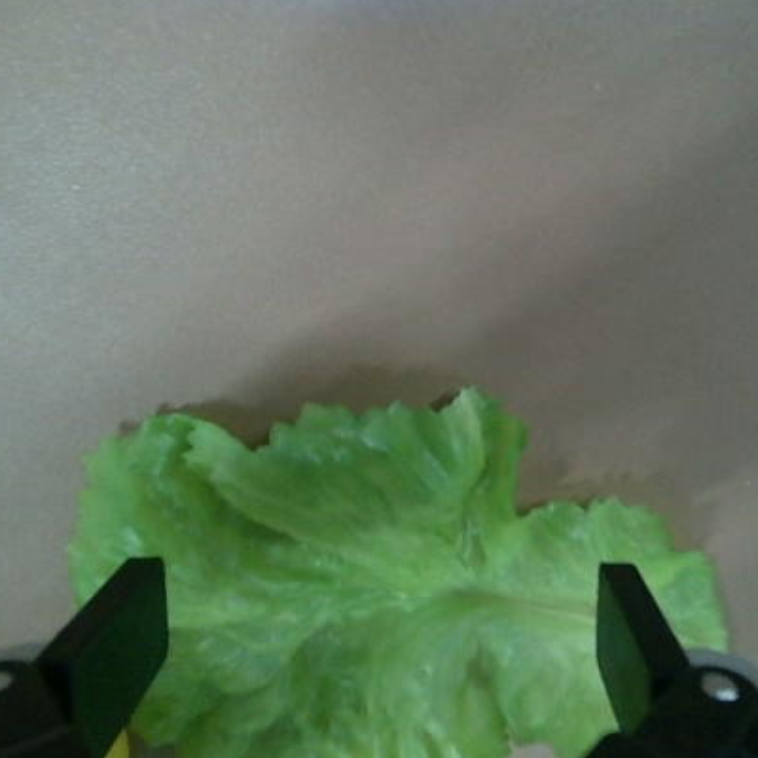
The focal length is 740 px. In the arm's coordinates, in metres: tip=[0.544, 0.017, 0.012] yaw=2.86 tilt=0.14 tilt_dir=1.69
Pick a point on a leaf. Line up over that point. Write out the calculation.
Leaf: at (395, 594)
Spot straight below the gripper: (388, 566)
Offset right in the picture ≈ 0.001 m
Offset up in the picture ≈ -0.011 m
Picture right, in the arm's axes = (cos(yaw), sin(yaw)) = (cos(2.86), sin(2.86)) = (-0.961, 0.278)
Picture up, in the arm's axes = (-sin(yaw), cos(yaw)) = (-0.278, -0.961)
Move = offset right × picture right + offset up × picture up = 0.001 × (-0.961, 0.278) + (-0.011) × (-0.278, -0.961) = (0.002, 0.011) m
Target = tip + move = (0.544, 0.017) + (0.002, 0.011) = (0.546, 0.028) m
Distance to move = √(0.002² + 0.011²) = 0.011 m
Lined up to begin with (within 0.02 m)? 0.011 < 0.02, so yes
